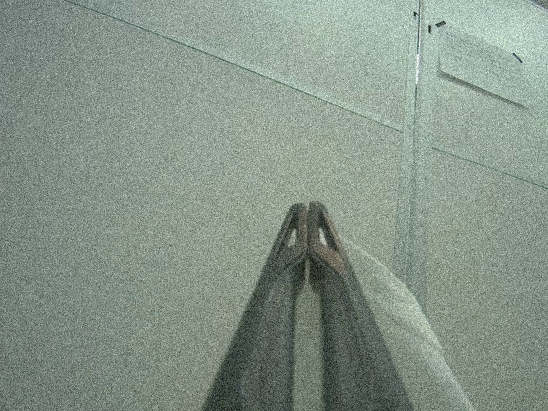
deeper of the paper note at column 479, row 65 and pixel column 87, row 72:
the paper note at column 479, row 65
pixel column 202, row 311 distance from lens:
40.9 centimetres
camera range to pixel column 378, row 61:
54.5 centimetres
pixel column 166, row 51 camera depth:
45.1 centimetres
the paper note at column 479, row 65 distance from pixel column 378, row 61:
30.6 centimetres
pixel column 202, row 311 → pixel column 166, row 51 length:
40.9 centimetres
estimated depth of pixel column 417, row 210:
50.3 centimetres
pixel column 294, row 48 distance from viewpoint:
49.8 centimetres
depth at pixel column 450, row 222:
51.3 centimetres
